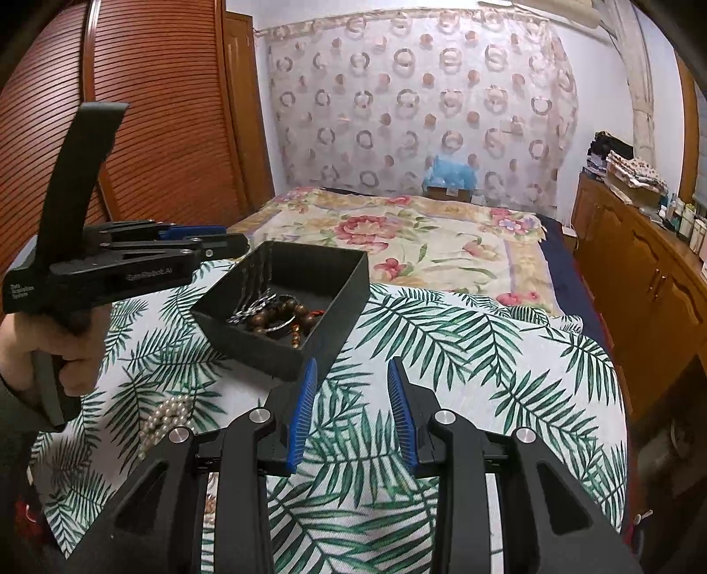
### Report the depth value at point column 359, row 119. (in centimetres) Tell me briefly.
Looking through the camera, point column 359, row 119 is about 169.2 centimetres away.

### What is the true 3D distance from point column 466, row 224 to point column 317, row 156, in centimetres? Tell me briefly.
Point column 317, row 156 lies at a distance from point column 466, row 224 of about 146.9 centimetres.

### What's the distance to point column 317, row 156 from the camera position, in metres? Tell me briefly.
The distance between the lens and point column 317, row 156 is 1.995 metres.

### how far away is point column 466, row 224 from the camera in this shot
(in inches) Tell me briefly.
The estimated depth of point column 466, row 224 from the camera is 41.8 inches.

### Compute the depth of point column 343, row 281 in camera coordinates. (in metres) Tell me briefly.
Point column 343, row 281 lies at roughly 0.285 metres from the camera.

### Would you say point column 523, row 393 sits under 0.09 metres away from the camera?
no

